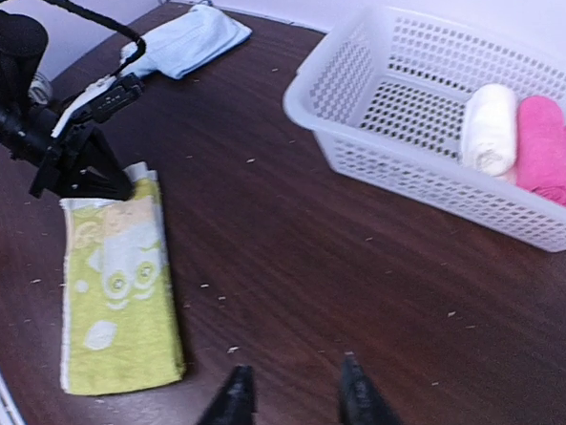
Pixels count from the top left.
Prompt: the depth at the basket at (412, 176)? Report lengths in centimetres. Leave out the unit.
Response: 26

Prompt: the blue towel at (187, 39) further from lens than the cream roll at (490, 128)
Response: Yes.

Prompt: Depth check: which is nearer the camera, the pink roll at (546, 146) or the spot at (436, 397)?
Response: spot at (436, 397)

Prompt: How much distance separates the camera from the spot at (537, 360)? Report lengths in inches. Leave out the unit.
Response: 8

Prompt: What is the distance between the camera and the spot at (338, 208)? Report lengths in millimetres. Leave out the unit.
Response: 322

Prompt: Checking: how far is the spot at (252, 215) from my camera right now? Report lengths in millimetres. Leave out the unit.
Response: 329

